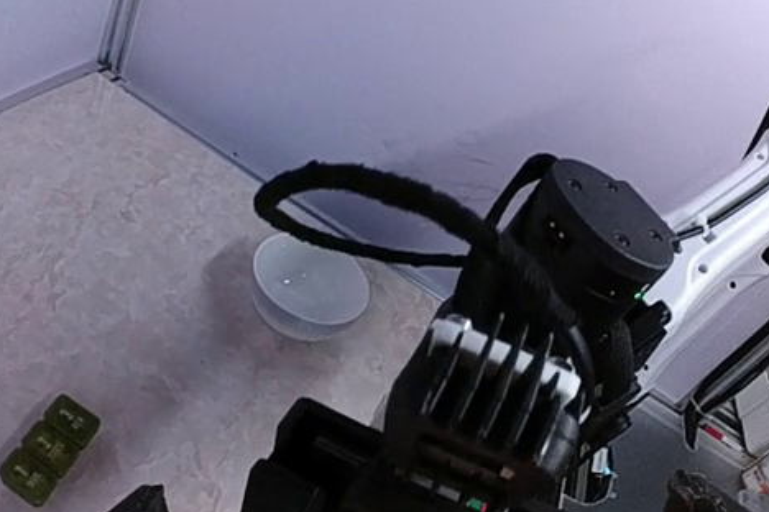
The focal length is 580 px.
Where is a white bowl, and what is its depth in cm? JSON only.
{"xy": [309, 289], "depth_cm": 57.1}
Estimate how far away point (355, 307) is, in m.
0.554
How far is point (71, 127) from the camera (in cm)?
62.1
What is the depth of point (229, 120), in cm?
79.1
